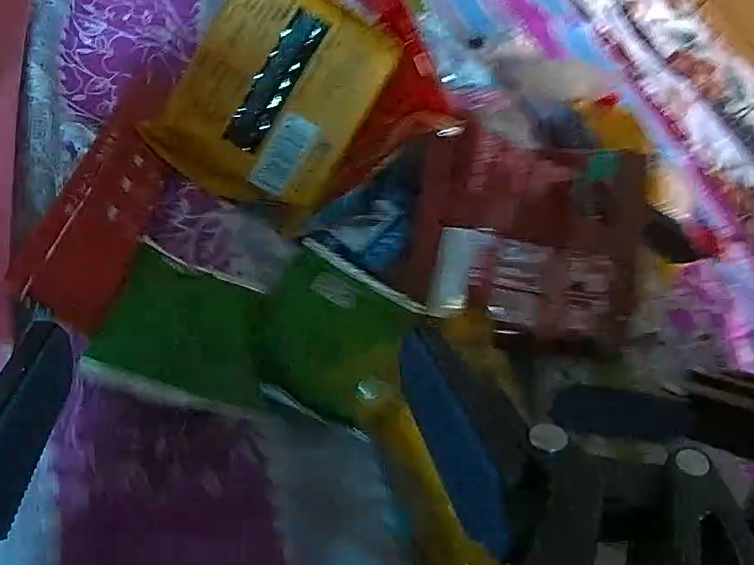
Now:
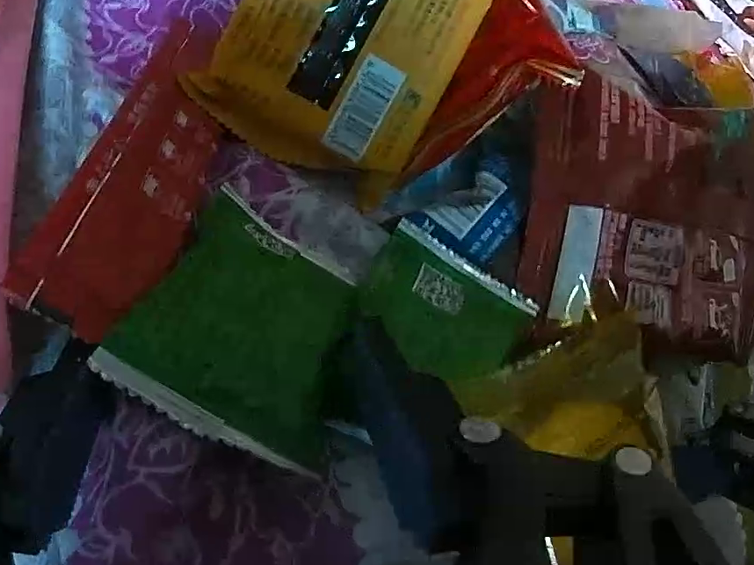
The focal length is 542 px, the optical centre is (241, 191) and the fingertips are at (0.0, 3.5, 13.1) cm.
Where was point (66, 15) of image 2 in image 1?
[46, 59]
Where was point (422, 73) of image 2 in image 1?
[331, 126]
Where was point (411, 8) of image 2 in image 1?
[325, 74]
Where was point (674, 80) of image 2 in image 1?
[560, 125]
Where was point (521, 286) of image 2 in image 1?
[405, 289]
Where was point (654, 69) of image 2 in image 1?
[545, 115]
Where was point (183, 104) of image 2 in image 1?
[139, 148]
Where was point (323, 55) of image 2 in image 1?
[251, 112]
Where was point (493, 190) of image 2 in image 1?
[385, 214]
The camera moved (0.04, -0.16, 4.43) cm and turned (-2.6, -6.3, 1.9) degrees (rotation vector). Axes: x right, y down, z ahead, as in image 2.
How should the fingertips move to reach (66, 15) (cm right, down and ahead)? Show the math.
Same point in image 1: (46, 59)
Lens distortion: too large to triangulate
Depth by eye ≈ 18.4 cm
Right of the camera ≈ -6.4 cm
Down from the camera ≈ -6.5 cm
Offset = (right, down, depth) - fingertips = (-6.4, -6.5, 18.4) - (0.0, 3.5, 13.1) = (-6.4, -10.0, 5.3) cm
If I closed now, would that point be between the fingertips? no
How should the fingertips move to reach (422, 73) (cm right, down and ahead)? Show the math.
Same point in image 1: (331, 126)
Lens distortion: too large to triangulate
Depth by eye ≈ 14.9 cm
Right of the camera ≈ 5.3 cm
Down from the camera ≈ -3.4 cm
Offset = (right, down, depth) - fingertips = (5.3, -3.4, 14.9) - (0.0, 3.5, 13.1) = (5.3, -6.9, 1.8) cm
If I closed now, would that point be between the fingertips? no
